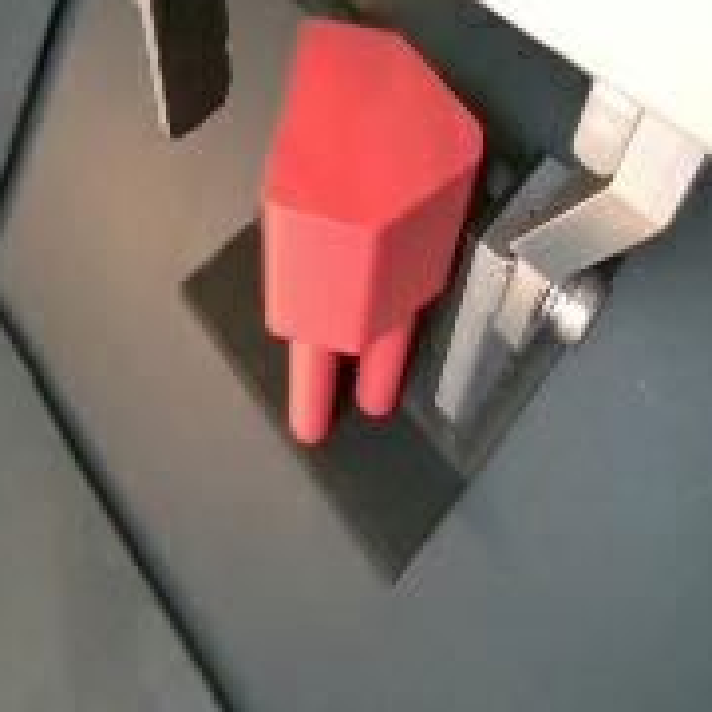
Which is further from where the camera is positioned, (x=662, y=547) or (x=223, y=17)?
(x=662, y=547)

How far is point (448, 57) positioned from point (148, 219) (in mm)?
156

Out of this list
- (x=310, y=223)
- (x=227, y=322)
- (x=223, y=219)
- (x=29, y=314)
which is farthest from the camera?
(x=29, y=314)

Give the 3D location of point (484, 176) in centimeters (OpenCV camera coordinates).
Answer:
(4.2, -4.5, 21.0)

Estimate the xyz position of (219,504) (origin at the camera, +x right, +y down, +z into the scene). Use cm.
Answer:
(-6.6, 5.3, 29.2)

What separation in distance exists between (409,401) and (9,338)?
0.254m

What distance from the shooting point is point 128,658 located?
0.291 m

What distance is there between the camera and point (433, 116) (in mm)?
154

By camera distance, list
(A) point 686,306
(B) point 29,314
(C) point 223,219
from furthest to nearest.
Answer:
(B) point 29,314
(C) point 223,219
(A) point 686,306

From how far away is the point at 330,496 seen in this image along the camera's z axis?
0.728ft

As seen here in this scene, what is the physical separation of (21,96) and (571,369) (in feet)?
0.980

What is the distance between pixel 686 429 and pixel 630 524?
0.029 m

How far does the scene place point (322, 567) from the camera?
0.269 m

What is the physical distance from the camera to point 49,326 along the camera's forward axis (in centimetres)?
33.7

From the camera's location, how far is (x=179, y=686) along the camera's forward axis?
0.950 feet

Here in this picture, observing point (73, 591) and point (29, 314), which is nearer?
point (73, 591)

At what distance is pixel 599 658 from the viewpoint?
0.731ft

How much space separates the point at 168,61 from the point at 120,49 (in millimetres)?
181

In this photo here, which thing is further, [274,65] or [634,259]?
[274,65]

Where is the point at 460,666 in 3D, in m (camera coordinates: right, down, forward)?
(0.040, 0.090, 0.245)

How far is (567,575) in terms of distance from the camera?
225 mm

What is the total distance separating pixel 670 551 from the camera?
0.690 feet

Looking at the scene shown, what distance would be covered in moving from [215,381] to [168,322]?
0.116 feet
